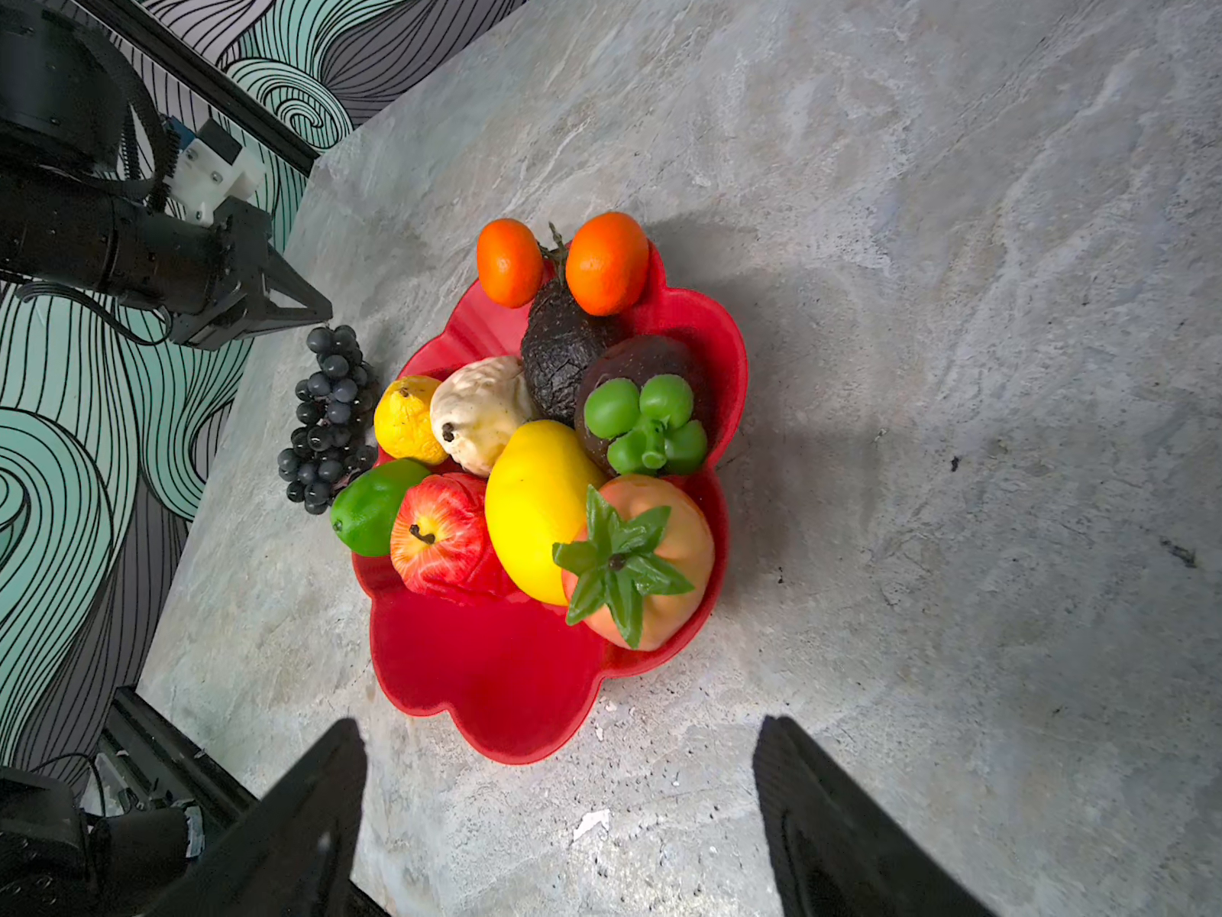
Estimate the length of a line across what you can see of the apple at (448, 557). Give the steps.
Real size ≈ 6.3 cm
Edges: (426, 479), (461, 601)
Apparent size = √((461 − 426)² + (601 − 479)²) = 127 px
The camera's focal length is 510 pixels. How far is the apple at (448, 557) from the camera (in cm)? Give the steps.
Distance = focal length × real size / apparent size = 510 × 6.3 / 127 = 25.3 cm
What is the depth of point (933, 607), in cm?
18.8
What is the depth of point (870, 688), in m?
0.191
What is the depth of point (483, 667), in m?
0.269
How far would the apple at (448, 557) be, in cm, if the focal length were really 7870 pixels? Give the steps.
Distance = focal length × real size / apparent size = 7870 × 6.3 / 127 = 390.4 cm
